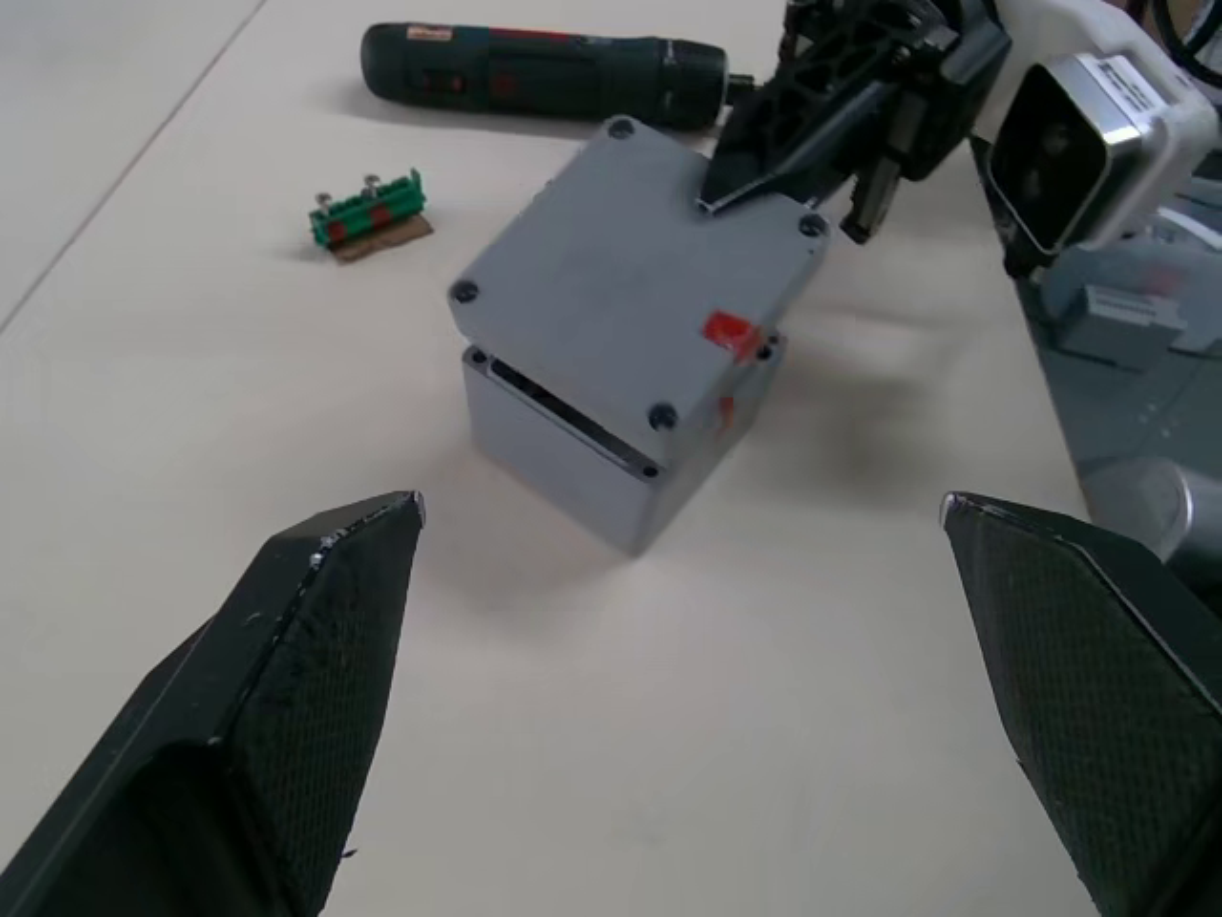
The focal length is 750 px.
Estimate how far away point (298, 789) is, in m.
0.064
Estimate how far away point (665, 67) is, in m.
0.338
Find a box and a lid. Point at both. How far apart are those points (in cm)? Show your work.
Box: at (594, 449), depth ~ 19.8 cm
Lid: at (640, 287), depth ~ 19.1 cm
Gap across the image ~ 4.3 cm
Depth gap = 19.8 - 19.1 = 0.7 cm
Total distance = sqrt(gap across the image**2 + depth gap**2) = sqrt(4.3**2 + 0.7**2) = 4.4 cm
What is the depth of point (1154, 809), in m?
0.062
